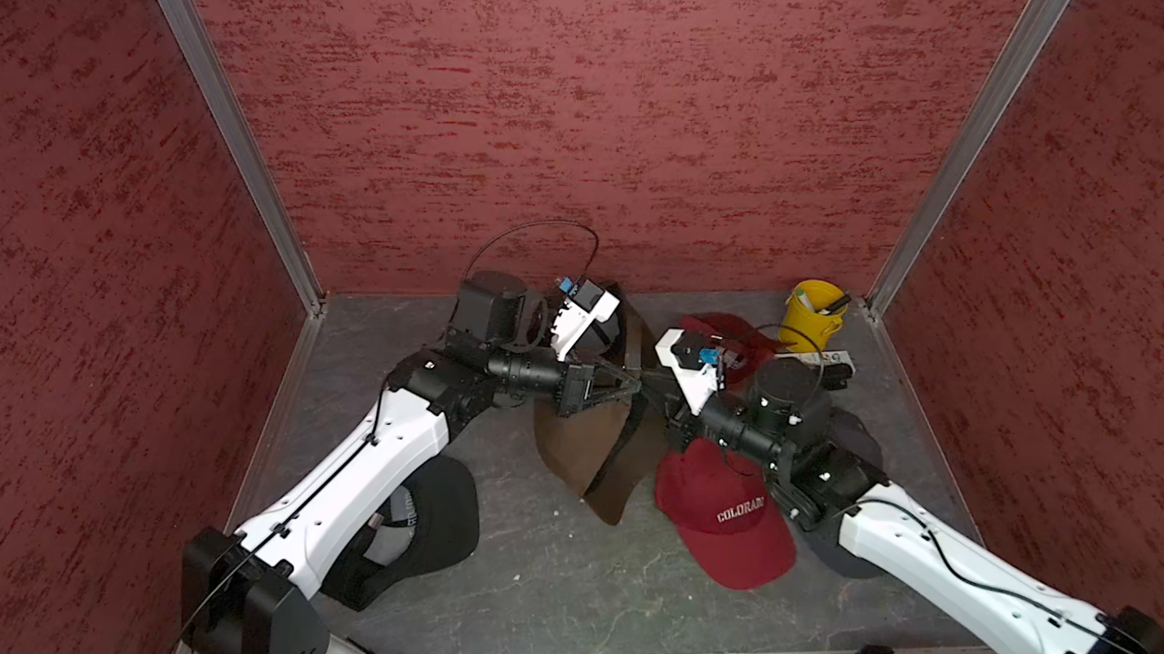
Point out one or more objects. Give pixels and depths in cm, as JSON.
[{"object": "black baseball cap", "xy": [429, 521], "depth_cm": 90.1}, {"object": "yellow plastic bucket", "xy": [814, 309], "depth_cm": 110.8}]
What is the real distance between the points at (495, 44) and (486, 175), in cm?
22.8
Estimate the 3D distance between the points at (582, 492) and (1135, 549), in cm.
65.6
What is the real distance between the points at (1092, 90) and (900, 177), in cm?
29.7
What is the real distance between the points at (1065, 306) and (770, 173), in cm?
47.1
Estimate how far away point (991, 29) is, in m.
0.858
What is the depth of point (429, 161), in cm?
101.5
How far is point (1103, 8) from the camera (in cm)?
75.4
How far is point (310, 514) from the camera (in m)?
0.450
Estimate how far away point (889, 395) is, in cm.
110.2
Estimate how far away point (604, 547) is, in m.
0.912
